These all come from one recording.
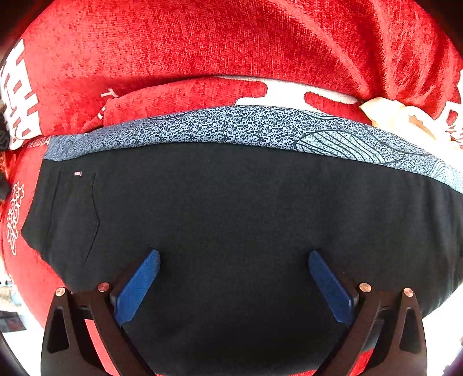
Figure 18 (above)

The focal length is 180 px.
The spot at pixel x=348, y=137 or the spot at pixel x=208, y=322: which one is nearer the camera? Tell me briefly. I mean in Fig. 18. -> Should be the spot at pixel x=208, y=322.
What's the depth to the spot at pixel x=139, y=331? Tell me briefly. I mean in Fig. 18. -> The camera is 0.098 meters from the spot at pixel x=139, y=331.
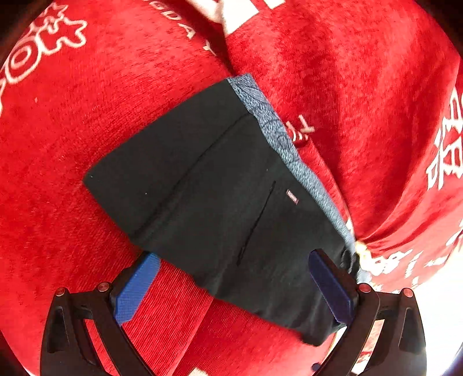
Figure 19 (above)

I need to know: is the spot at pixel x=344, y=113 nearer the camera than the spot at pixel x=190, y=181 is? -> no
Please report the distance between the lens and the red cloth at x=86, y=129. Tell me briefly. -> I'd say 0.105 meters.
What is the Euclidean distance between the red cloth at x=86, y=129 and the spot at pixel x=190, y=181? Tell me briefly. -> Around 0.109 meters.
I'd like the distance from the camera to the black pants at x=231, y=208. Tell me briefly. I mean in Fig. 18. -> 0.120 meters from the camera.
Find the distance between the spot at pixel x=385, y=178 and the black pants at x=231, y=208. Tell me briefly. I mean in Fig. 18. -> Looks like 0.133 meters.
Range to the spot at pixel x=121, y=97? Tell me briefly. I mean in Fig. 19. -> The spot at pixel x=121, y=97 sits about 0.125 meters away.
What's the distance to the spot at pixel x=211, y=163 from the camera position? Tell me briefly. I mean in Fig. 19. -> That's 0.171 meters.
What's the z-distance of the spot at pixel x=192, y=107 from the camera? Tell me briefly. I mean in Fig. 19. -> Maybe 0.160 meters.
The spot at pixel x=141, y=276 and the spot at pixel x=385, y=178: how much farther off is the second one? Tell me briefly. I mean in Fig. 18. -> That's about 0.025 meters.
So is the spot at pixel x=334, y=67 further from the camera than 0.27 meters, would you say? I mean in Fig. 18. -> no
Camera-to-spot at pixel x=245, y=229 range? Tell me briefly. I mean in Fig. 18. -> Maybe 0.115 meters.
